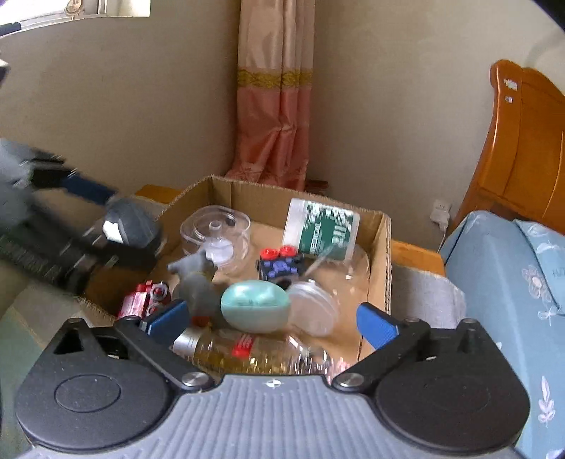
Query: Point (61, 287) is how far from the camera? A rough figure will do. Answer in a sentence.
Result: The camera sees point (61, 287) at a depth of 0.08 meters.
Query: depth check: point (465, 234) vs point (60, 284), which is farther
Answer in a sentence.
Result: Of point (465, 234) and point (60, 284), the one farther from the camera is point (465, 234).
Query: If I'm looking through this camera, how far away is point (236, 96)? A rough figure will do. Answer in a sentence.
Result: In this image, the depth of point (236, 96) is roughly 0.79 meters.
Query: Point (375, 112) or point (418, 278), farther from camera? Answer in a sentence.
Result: Looking at point (375, 112) and point (418, 278), the one further back is point (375, 112).
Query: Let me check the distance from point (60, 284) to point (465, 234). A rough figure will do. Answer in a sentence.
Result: The distance from point (60, 284) to point (465, 234) is 1.03 meters.
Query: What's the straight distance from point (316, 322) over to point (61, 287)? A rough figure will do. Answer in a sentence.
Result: Point (316, 322) and point (61, 287) are 0.19 meters apart.
